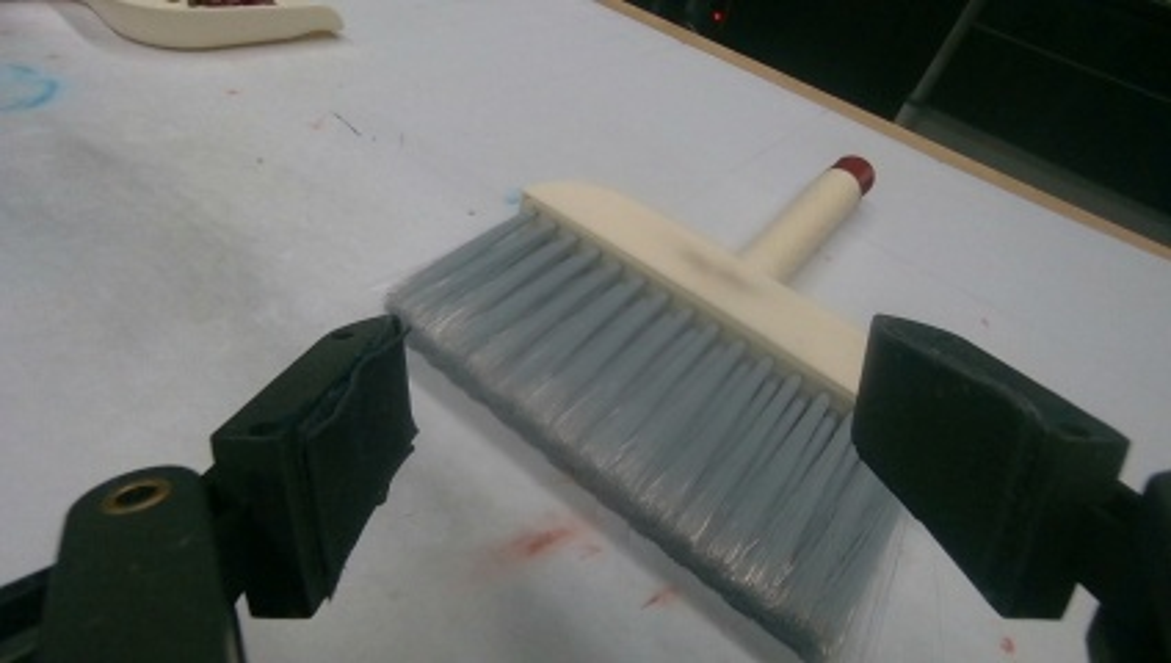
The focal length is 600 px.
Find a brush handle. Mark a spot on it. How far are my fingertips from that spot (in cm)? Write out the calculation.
Where the fingertips would meet: pixel (631, 366), depth ~ 11.2 cm
Brush handle: pixel (782, 247), depth ~ 23.5 cm
Forward = object depth - fingertip depth = 23.5 - 11.2 = 12.3 cm
Right of the fingertips ~ 6.9 cm
Down from the fingertips ~ -3.9 cm
Total distance = sqrt(forward**2 + right**2 + down**2) = sqrt(12.3**2 + 6.9**2 + (-3.9)**2) = 14.6 cm
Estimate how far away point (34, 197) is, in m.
0.193
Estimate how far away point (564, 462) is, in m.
0.158
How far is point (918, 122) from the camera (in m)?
1.449
